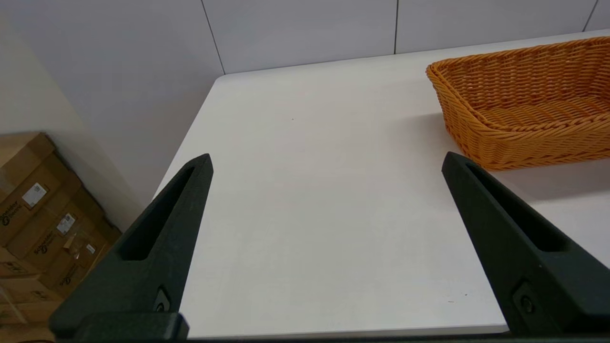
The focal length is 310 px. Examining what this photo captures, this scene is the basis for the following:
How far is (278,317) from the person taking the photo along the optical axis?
0.289 m

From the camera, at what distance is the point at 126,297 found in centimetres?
6.4

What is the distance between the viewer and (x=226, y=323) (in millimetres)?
289

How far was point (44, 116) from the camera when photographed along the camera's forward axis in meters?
0.735

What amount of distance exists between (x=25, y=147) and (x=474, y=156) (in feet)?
3.133

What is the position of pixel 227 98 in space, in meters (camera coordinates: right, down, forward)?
(-0.161, -0.150, 0.600)

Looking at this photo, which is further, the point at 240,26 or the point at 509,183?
the point at 240,26

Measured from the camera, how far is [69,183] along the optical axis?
2.782 ft

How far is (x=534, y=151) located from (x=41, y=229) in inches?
40.76

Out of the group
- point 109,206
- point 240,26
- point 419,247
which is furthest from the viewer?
point 109,206

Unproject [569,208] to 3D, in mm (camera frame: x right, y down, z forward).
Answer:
(296, 37, 347)

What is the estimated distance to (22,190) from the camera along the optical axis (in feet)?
2.367

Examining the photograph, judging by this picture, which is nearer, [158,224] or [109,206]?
[158,224]

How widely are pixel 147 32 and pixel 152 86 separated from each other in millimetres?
118

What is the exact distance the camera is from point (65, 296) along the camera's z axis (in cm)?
82.5

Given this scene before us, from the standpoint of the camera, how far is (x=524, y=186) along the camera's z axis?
37.5cm

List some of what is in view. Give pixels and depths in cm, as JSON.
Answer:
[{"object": "orange-tan rectangular woven wicker basket", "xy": [524, 99], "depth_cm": 48.8}, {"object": "white counter", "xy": [310, 190], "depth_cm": 40.3}]

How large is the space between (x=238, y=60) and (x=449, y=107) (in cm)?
45.4
